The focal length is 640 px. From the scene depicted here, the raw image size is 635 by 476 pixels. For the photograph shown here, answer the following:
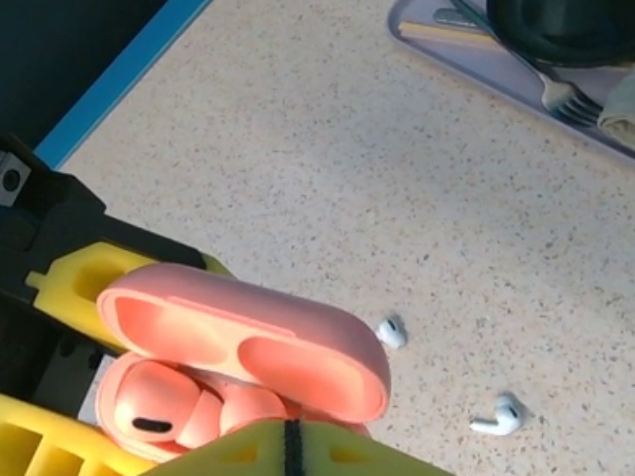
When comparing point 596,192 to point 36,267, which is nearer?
point 36,267

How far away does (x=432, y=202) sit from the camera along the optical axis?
497 millimetres

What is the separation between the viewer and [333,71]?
0.59 m

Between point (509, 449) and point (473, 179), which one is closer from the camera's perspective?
point (509, 449)

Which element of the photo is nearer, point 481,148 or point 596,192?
point 596,192

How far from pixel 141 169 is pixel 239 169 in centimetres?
11.5

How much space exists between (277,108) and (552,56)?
0.795ft

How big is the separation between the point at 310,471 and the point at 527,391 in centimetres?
37.4

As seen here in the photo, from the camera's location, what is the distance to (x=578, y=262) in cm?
43.8

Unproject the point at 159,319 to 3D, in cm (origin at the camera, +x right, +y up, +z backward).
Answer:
(-3.0, -1.6, -12.3)

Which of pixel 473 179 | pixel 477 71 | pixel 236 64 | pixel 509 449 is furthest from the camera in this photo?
pixel 236 64

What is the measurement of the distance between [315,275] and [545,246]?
0.563 ft

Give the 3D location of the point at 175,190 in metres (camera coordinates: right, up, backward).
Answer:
(-0.134, 0.045, -0.601)

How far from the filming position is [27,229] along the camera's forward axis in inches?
5.73

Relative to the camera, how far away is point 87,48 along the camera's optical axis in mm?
710

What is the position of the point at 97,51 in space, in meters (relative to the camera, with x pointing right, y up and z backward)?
(-0.254, 0.216, -0.720)

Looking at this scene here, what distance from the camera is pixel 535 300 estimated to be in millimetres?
438

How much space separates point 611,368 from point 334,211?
23.1cm

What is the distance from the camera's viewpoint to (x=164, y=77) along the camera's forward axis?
675mm

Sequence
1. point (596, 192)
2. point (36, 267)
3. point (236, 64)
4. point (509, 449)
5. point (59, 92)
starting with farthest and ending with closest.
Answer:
1. point (59, 92)
2. point (236, 64)
3. point (596, 192)
4. point (509, 449)
5. point (36, 267)

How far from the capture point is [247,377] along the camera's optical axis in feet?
0.40

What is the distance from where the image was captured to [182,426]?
12.4cm

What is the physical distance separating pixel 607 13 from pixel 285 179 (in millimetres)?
284
